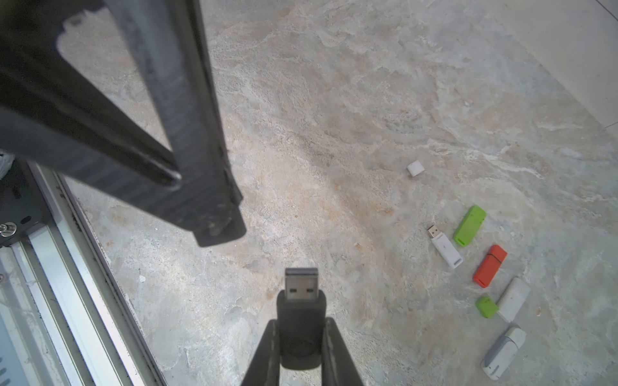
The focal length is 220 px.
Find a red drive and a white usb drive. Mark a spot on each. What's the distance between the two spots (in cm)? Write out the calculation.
Red drive: at (496, 255), depth: about 28.2 cm
White usb drive: at (441, 242), depth: about 28.2 cm
Offset across the image: about 7.5 cm
Depth offset = 28.2 - 28.2 = 0.0 cm
Distance = sqrt(offset across the image^2 + depth offset^2) = sqrt(7.5^2 + 0.0^2) = 7.5 cm
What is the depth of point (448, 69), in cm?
35.4
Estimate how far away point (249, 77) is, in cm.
33.2
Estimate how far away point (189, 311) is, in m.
0.25
